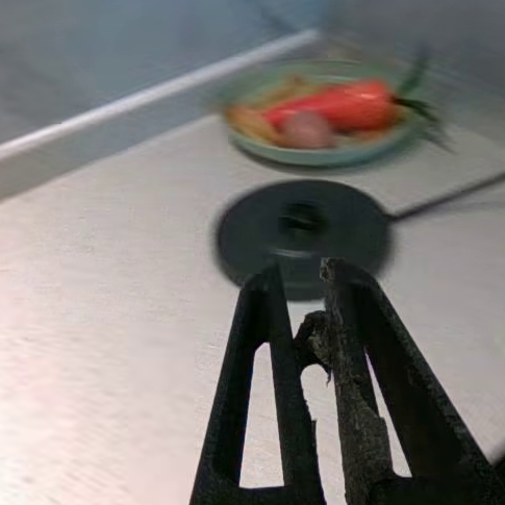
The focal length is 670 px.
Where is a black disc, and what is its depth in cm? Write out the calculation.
Location: (300, 222)
Endpoints: (217, 240), (389, 240)
Size in pixels = 389 − 217 = 172 px
True size ≈ 13.3 cm
Depth = focal length × true size / size in pixels = 670 × 13.3 / 172 = 51.8 cm
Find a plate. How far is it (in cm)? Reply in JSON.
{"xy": [324, 71], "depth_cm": 71.8}
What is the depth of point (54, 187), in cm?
61.5
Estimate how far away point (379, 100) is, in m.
0.62
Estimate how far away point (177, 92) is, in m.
0.67
